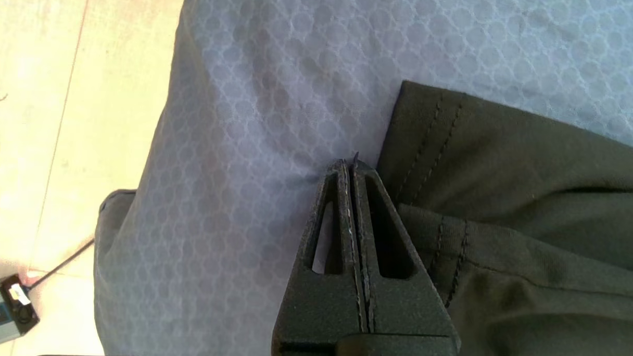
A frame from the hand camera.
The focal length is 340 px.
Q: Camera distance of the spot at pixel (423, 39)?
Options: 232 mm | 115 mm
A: 115 mm
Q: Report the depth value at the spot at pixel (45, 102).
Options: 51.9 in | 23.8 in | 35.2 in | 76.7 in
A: 23.8 in
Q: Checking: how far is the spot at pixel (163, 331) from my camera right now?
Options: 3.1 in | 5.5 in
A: 5.5 in
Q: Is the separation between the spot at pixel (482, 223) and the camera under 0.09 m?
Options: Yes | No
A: No
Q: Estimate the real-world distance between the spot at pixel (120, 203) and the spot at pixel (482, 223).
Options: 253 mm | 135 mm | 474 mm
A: 253 mm
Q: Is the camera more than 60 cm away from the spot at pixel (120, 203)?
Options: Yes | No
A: No
